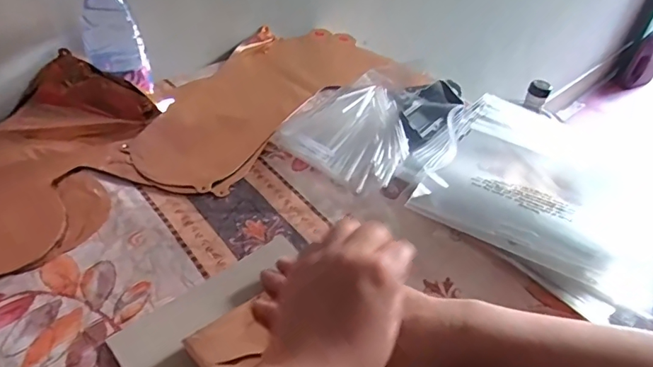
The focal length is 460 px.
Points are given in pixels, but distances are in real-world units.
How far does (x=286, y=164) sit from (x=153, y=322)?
0.215m

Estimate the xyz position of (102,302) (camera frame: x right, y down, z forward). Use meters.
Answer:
(-0.178, 0.094, 0.368)

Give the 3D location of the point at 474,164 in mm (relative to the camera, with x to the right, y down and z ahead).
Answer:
(159, -20, 496)

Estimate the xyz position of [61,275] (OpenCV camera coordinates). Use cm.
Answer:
(-21.8, 7.6, 38.1)

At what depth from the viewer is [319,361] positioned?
0.246 m

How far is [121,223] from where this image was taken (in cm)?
42.7

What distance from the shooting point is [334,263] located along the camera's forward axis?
0.886ft

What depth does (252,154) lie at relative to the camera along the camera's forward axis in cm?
50.9

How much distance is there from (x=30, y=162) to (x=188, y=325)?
0.248 m

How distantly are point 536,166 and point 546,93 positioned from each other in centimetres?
79.9

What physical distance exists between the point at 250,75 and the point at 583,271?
45.7 centimetres

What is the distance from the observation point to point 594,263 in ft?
1.313

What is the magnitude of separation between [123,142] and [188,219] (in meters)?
0.137

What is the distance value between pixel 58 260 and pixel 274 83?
33.8 centimetres

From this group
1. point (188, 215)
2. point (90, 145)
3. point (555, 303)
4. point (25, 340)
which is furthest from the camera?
point (90, 145)

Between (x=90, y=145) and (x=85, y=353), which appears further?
(x=90, y=145)

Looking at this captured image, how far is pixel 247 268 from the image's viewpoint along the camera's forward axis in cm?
40.0

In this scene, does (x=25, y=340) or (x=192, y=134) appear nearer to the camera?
(x=25, y=340)

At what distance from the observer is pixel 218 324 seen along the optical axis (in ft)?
1.161

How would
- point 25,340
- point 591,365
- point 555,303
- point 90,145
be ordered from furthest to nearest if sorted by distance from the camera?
point 90,145 → point 555,303 → point 25,340 → point 591,365

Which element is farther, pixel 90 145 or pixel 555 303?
pixel 90 145

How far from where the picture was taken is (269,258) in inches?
16.06

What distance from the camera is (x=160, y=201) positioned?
0.450 meters
